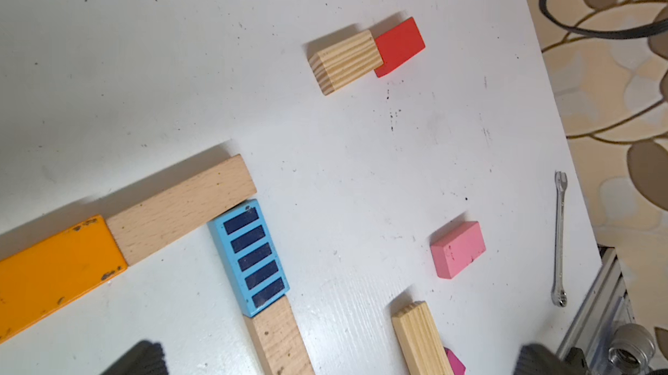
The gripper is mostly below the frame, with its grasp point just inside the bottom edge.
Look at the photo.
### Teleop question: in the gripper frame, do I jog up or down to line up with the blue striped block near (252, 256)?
down

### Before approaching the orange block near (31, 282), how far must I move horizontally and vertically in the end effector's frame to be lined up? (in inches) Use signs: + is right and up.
[-5.2, -1.0]

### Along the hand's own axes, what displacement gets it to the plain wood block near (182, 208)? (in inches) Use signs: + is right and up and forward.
[-3.4, -0.9, 3.8]

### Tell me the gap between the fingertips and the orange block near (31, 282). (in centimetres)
14.3

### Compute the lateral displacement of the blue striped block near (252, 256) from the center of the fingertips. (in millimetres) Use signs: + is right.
-53

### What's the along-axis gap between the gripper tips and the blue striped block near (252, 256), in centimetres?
10.2

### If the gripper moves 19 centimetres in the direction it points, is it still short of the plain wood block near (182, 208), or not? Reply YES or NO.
NO

